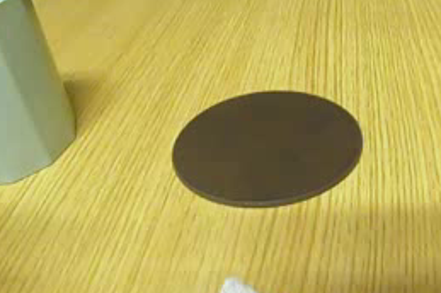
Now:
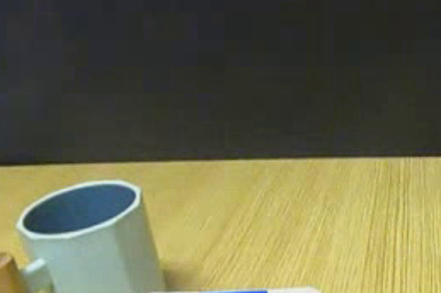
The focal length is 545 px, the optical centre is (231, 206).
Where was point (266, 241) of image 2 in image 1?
[182, 41]
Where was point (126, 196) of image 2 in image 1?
out of view
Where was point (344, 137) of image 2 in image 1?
out of view
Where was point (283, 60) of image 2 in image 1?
out of view
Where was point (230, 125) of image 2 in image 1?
out of view
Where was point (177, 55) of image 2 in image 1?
out of view
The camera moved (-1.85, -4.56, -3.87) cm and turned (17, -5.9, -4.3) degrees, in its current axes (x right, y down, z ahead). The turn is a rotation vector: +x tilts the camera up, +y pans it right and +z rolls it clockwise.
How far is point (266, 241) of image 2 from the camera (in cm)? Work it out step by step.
Same point in image 1: (182, 41)
Lens distortion: too large to triangulate
Depth ~ 41.7 cm
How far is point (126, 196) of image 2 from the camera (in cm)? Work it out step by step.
Same point in image 1: out of view, so can't triangulate
Depth ~ 32.0 cm
